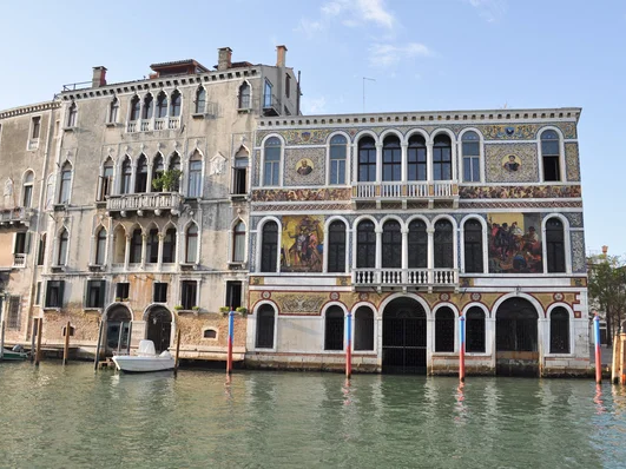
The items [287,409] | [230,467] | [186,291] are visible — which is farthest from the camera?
[186,291]

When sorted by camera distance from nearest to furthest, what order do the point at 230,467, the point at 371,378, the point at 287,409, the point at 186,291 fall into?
the point at 230,467 < the point at 287,409 < the point at 371,378 < the point at 186,291

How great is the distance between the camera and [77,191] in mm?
29131

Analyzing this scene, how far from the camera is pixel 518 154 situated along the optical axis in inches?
940

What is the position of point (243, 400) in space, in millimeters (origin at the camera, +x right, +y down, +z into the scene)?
(-1935, 4613, 16794)

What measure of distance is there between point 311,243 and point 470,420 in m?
12.0

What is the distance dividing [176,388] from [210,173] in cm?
1086

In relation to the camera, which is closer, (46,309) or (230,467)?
(230,467)

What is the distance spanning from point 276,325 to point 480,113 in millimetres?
11945

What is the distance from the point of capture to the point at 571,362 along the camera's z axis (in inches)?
878

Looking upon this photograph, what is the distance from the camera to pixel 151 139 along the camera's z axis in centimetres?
2822

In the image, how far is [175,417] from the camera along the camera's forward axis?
46.2ft

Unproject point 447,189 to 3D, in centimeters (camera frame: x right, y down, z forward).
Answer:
(532, -180, 2369)

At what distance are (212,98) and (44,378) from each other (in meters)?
13.9

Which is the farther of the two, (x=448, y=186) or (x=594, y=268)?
(x=594, y=268)

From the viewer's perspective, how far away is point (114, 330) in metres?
27.4

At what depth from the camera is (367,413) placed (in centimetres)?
1501

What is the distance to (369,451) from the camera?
439 inches

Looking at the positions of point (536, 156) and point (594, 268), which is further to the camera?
point (594, 268)

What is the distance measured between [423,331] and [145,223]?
13.3 m

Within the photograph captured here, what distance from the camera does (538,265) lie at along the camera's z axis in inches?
904

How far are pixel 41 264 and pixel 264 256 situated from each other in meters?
12.3

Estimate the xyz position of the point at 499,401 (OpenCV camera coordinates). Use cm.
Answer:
(527, 472, 1691)
